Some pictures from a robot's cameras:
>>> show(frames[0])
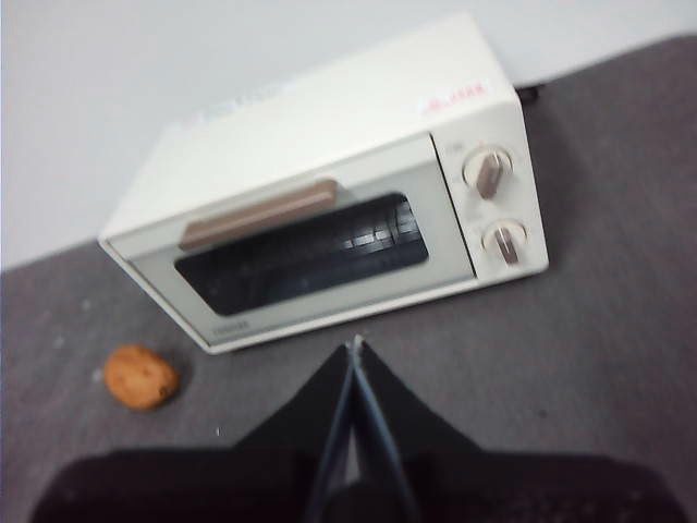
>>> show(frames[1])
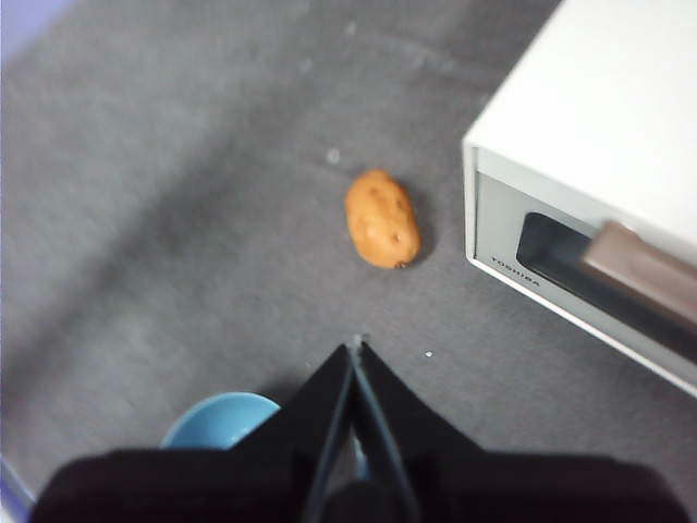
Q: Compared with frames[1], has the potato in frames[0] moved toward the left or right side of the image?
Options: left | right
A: left
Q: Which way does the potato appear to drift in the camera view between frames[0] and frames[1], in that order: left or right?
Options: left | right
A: right
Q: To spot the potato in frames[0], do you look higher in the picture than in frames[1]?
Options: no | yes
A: no
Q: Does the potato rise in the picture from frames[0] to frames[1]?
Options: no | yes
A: yes
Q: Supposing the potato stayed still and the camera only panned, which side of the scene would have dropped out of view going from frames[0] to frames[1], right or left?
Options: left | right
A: right
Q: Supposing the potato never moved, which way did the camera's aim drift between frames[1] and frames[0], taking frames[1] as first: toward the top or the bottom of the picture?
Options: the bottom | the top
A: the top
